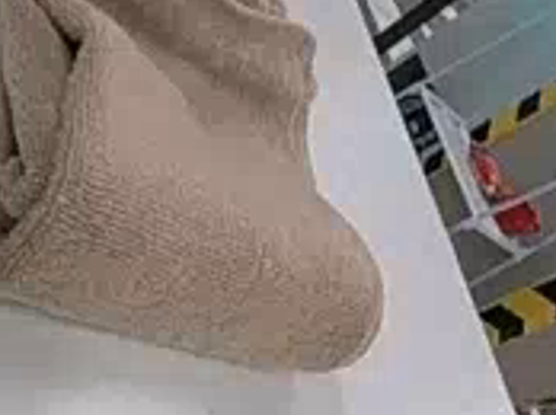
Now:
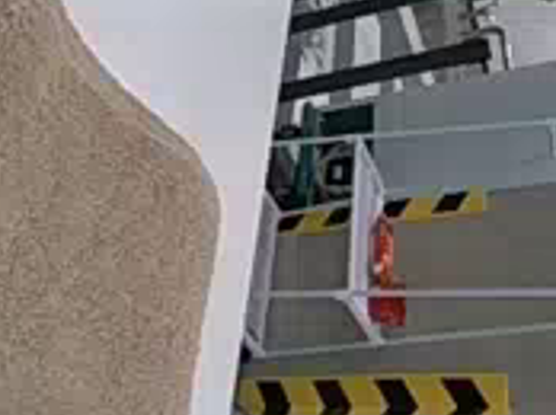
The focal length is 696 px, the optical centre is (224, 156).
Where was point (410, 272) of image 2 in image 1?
[521, 181]
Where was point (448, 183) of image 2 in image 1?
[519, 90]
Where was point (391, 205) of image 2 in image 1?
[476, 132]
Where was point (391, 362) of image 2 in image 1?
[541, 266]
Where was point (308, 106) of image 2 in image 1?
hidden
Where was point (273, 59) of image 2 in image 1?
[359, 19]
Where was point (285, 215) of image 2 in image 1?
hidden
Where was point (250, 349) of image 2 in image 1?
hidden
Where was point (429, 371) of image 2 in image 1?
out of view
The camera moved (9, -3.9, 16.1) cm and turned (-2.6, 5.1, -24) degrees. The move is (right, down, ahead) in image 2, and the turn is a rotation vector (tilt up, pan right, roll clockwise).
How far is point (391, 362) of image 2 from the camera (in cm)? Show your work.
Same point in image 1: (541, 266)
Lens distortion: small
With the camera's turn undone = (541, 266) rotated by (2.6, -5.1, 24) degrees = (406, 334)
Disparity in y = 334 - 362 = -28 px
Pixels from centre = 334 - 156 = 178 px
Depth = (focal length * move down - pixels from centre * move ahead) / disparity = (696 * (-3.9) - 178 * 16.1) / (-28) = (-2714.4 - 2865.8) / (-28) = -5580.2 / (-28) = 199.3 cm
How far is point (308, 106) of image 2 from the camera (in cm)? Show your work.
Same point in image 1: hidden, so can't triangulate
Estimated depth ~ 289.8 cm
